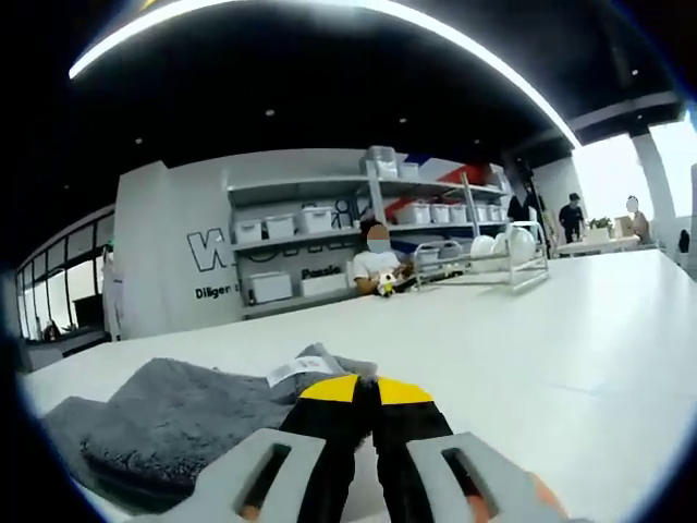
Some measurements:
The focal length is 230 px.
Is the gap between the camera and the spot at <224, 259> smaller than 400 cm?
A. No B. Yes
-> B. Yes
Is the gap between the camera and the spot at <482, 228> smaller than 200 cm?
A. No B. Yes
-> A. No
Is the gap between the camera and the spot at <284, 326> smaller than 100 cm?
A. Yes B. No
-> A. Yes
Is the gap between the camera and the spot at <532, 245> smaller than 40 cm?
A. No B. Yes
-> A. No
